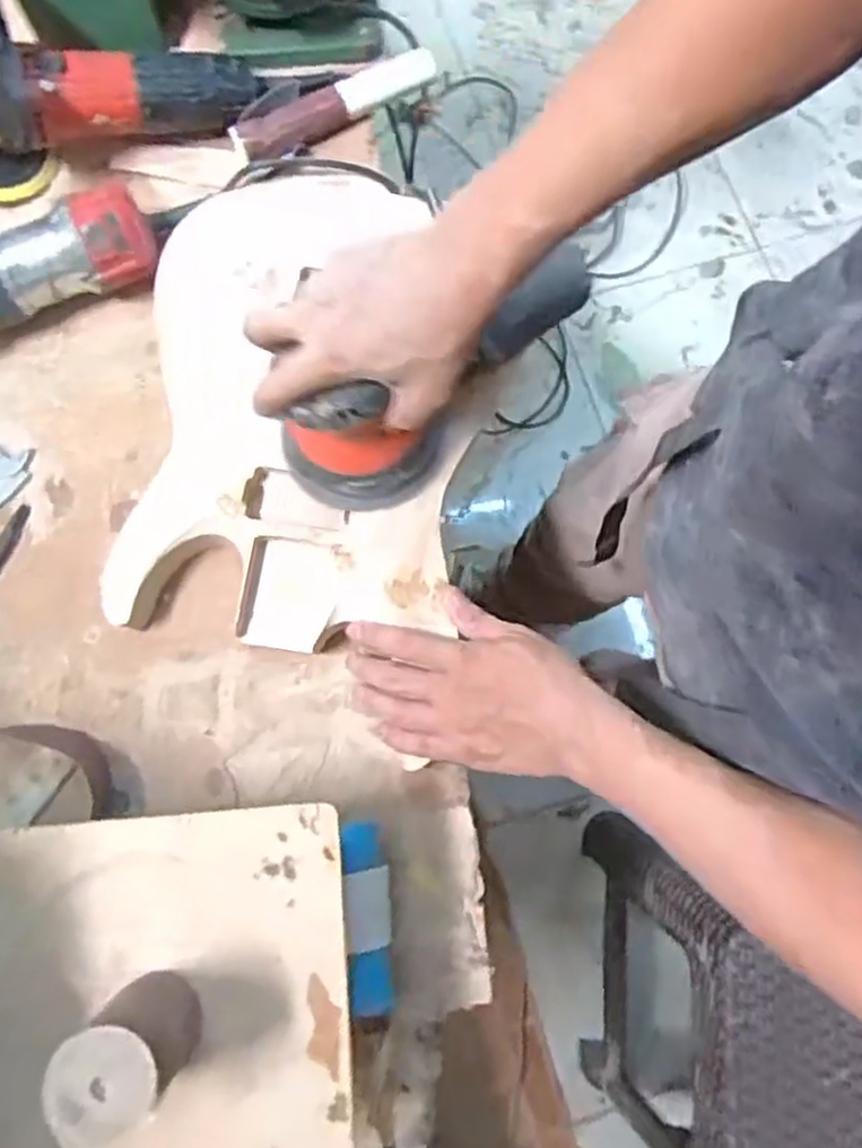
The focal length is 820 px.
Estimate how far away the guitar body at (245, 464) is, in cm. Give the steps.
Opposite edges: (297, 174), (300, 654)
True size ≈ 38.0 cm
Size in the image = √((300 - 297)² + (654 - 174)²) = 480 px
Distance from the camera = focal length × true size / size in the image = 820 × 38.0 / 480 = 64.9 cm
